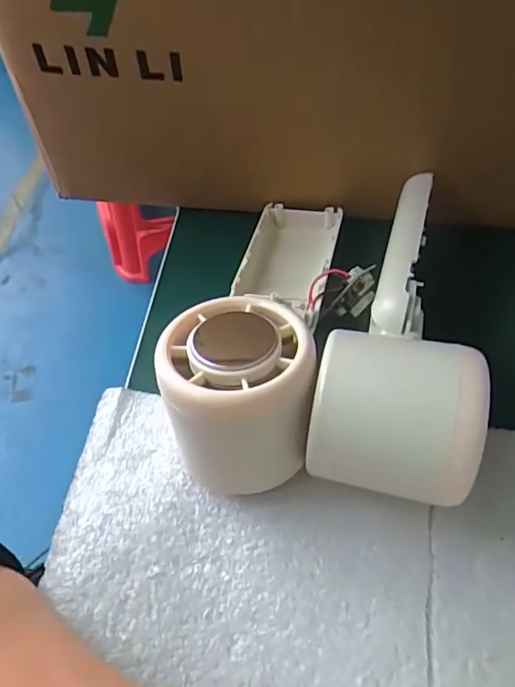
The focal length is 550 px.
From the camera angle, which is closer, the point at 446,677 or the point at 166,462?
the point at 446,677

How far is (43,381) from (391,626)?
1060 mm

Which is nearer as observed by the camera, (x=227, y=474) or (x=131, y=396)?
(x=227, y=474)

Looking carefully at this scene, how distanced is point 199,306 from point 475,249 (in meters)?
0.176

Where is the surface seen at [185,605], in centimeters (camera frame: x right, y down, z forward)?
(-2.5, 9.2, 19.1)

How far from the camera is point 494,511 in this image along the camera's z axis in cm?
20.7

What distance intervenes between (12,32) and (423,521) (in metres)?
0.265

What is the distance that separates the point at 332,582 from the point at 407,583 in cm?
2.6

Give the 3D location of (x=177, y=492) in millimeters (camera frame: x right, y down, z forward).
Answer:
(-31, 58, 214)

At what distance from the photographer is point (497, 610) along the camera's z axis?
187 millimetres

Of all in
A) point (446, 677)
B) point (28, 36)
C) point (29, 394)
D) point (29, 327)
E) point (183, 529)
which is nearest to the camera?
point (446, 677)

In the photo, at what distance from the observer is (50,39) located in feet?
0.771

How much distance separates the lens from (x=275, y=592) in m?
0.192

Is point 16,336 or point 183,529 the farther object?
point 16,336

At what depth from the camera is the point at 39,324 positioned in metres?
1.200

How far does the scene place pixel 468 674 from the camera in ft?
0.577

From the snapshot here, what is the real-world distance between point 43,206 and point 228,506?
1276 millimetres

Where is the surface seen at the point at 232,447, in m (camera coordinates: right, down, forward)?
(-0.009, 0.035, 0.185)

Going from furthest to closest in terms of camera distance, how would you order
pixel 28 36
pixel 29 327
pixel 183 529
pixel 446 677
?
pixel 29 327
pixel 28 36
pixel 183 529
pixel 446 677

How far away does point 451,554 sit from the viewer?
0.198m

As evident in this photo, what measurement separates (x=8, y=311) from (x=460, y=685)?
120.0 cm

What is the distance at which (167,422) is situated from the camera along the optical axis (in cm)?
23.3

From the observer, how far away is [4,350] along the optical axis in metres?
1.132
